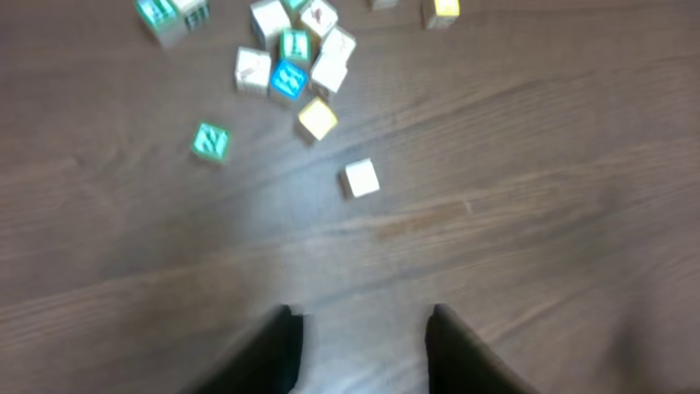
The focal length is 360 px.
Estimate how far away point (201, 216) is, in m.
0.356
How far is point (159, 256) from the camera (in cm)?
34.5
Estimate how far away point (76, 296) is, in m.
0.326
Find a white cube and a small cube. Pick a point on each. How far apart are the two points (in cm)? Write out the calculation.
White cube: pixel (329, 71), depth: about 36.5 cm
Small cube: pixel (358, 176), depth: about 36.8 cm
Gap in the image plane: about 11.2 cm
Depth gap = 36.8 - 36.5 = 0.3 cm
Straight-line distance = sqrt(gap in the image plane^2 + depth gap^2) = sqrt(11.2^2 + 0.3^2) = 11.2 cm
